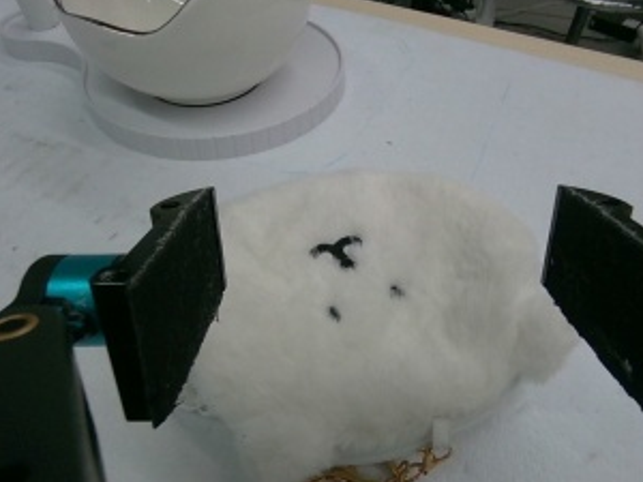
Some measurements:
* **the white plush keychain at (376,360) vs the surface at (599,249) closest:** surface at (599,249)
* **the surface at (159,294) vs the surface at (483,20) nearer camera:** surface at (159,294)
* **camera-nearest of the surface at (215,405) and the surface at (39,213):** surface at (215,405)
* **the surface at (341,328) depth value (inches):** 7.2
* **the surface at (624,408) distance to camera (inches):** 6.5
